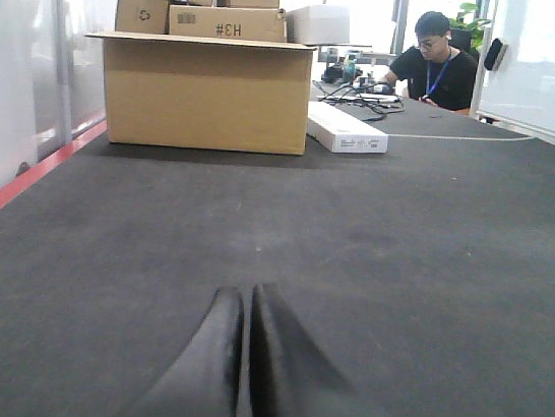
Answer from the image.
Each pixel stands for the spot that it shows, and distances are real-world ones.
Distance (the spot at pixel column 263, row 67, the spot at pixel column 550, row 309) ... 72.8 cm
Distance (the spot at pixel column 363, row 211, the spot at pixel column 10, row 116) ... 64.0 cm
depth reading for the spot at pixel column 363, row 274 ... 59.6 cm
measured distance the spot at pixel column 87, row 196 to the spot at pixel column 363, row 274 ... 45.4 cm
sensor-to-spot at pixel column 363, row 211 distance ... 81.6 cm
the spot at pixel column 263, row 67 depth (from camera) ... 106.5 cm
